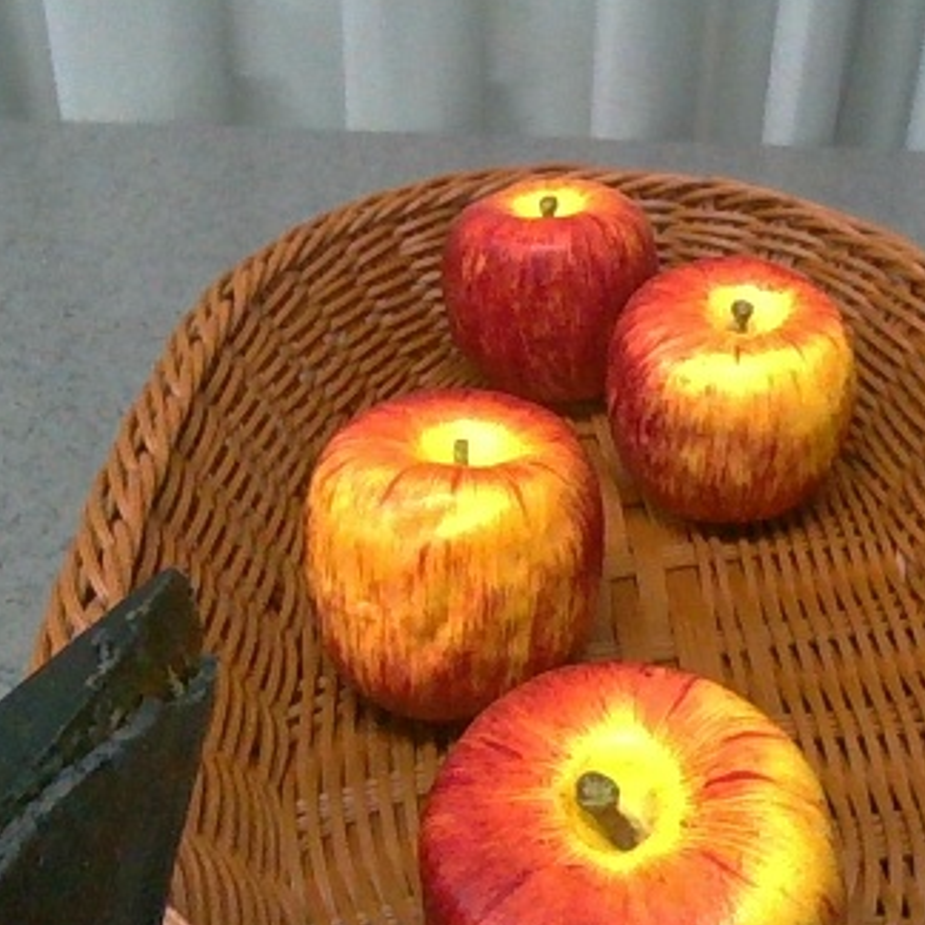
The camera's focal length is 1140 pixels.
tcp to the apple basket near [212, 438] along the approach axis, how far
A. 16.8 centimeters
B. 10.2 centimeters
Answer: A
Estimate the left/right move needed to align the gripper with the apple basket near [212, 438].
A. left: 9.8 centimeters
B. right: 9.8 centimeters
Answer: A
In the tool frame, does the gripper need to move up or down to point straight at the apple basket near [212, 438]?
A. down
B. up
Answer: A
